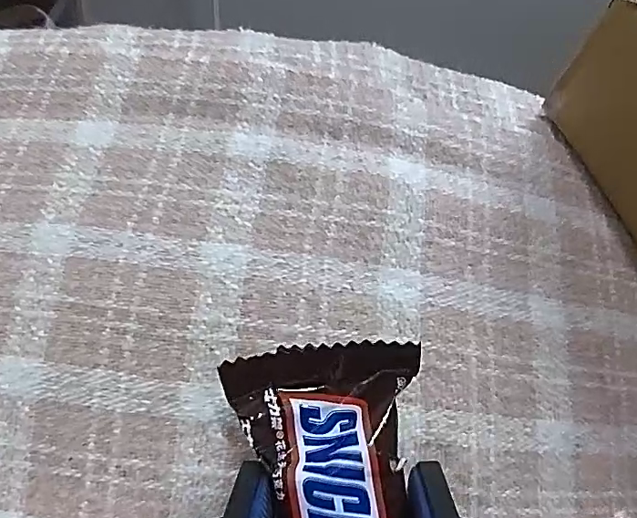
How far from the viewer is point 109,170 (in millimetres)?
152

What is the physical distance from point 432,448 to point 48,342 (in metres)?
0.10

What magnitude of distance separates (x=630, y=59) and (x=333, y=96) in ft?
0.32

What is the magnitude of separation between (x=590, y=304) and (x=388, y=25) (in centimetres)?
55.9

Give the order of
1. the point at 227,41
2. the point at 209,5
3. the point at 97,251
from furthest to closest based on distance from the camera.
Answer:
the point at 209,5
the point at 227,41
the point at 97,251

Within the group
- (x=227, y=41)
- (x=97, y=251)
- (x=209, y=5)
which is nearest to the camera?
(x=97, y=251)

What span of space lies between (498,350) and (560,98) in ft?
0.33

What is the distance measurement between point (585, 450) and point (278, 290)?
9.8 cm

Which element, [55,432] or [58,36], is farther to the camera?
[58,36]

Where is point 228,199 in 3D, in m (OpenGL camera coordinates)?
(-0.025, 0.017, -0.155)

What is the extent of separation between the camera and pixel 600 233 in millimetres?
178

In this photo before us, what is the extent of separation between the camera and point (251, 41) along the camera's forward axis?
18.4cm

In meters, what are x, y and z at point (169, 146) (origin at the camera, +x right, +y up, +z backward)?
(-0.044, 0.034, -0.159)

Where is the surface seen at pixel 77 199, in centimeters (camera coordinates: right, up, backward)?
(-6.7, 1.8, -14.6)

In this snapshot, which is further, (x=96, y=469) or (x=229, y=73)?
(x=229, y=73)

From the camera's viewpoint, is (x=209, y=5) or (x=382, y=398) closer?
(x=382, y=398)

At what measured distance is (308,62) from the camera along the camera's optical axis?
0.600ft

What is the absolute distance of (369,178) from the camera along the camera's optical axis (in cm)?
16.6

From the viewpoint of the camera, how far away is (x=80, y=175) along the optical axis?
0.492 feet

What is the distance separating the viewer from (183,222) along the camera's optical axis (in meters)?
0.15

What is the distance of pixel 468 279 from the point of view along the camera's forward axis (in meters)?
0.16

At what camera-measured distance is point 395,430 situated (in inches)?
4.45
